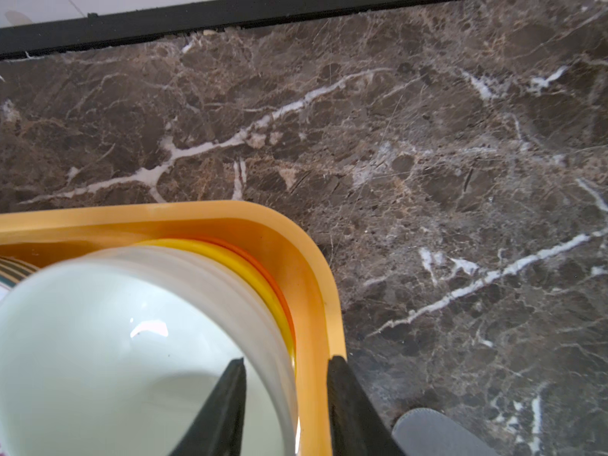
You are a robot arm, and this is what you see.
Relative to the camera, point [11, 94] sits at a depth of 17.8 cm.
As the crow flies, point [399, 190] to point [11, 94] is 30.1 cm.
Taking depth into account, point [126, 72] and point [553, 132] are 32.2 cm apart.
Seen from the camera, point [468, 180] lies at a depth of 19.8 cm.
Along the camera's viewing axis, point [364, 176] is 19.3 cm out.
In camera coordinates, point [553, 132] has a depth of 20.1 cm.
